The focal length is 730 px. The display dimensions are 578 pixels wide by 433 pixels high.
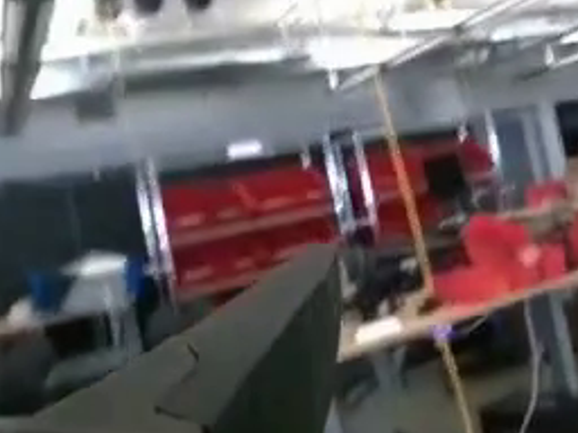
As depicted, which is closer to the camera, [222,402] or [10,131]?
[222,402]

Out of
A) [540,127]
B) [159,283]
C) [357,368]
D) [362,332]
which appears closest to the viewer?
[362,332]

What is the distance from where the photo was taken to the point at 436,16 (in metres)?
4.936

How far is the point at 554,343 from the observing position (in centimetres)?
323.5

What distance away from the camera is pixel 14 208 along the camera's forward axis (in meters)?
4.317

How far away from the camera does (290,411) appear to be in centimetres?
8.2

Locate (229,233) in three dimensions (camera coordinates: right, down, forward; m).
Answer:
(-0.329, 0.092, 4.414)

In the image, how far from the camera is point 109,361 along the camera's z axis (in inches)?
149.84

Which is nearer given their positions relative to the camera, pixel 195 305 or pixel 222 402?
pixel 222 402

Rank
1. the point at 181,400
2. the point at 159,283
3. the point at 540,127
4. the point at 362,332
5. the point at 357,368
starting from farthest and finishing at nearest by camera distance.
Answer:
the point at 540,127 → the point at 159,283 → the point at 357,368 → the point at 362,332 → the point at 181,400

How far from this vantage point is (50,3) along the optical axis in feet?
10.302

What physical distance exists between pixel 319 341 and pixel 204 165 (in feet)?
15.046

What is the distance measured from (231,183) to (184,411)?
4549mm

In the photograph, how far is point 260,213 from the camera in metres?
4.494

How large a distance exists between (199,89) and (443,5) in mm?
1742

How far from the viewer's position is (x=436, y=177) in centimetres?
461.5

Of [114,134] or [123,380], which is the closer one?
[123,380]

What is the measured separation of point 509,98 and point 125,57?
2.538 meters

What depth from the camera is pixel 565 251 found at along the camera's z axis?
2934 millimetres

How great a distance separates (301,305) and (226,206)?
4439 mm

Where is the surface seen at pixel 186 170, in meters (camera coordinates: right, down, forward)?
(-0.601, -0.286, 4.611)

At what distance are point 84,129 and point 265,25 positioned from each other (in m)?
1.318

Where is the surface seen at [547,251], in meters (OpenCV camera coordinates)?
(1.018, 0.143, 2.810)
